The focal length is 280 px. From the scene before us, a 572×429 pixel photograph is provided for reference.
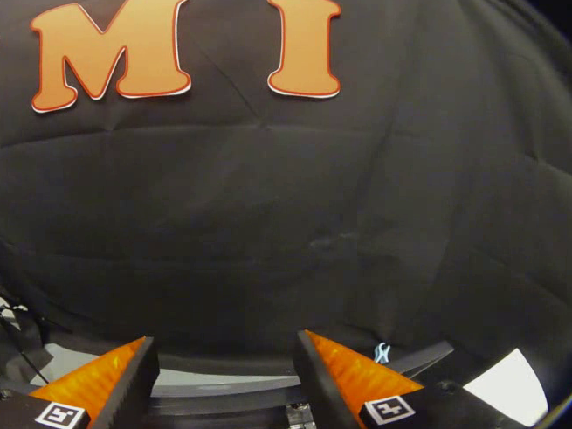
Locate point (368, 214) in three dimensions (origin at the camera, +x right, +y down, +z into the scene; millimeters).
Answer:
(252, -2, 834)

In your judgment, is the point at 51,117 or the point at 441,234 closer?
the point at 51,117

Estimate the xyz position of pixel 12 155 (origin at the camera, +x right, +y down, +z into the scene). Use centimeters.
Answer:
(-68.1, -19.5, 44.5)

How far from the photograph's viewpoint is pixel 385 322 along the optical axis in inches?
41.85

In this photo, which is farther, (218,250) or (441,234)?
(441,234)

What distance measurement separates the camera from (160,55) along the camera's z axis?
1.545 ft

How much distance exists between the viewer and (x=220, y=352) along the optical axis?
97.8cm

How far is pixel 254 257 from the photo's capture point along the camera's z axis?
0.798 meters

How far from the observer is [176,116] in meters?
0.560

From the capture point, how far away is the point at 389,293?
992mm

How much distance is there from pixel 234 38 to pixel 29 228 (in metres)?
0.819

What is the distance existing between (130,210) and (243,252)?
337 mm

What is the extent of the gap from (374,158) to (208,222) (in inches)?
19.58

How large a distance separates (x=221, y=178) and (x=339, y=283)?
0.571 meters

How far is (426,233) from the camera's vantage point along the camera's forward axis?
2.943 ft

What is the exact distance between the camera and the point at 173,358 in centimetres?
94.8
